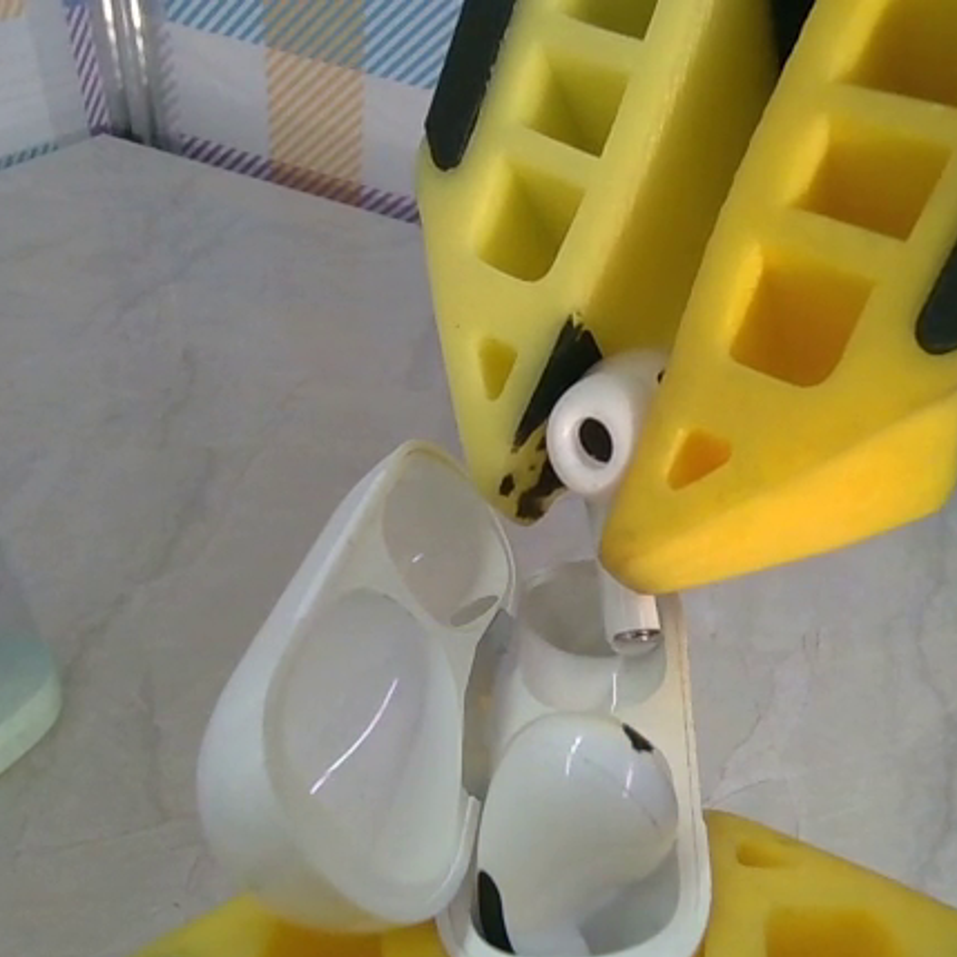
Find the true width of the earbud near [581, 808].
The width across the earbud near [581, 808] works out to 1.4 centimeters.

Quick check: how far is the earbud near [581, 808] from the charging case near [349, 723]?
The distance of the earbud near [581, 808] from the charging case near [349, 723] is about 1.8 centimeters.

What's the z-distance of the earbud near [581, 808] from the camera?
The distance from the camera to the earbud near [581, 808] is 6.3 centimeters.

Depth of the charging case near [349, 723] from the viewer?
The estimated depth of the charging case near [349, 723] from the camera is 6.5 centimeters.

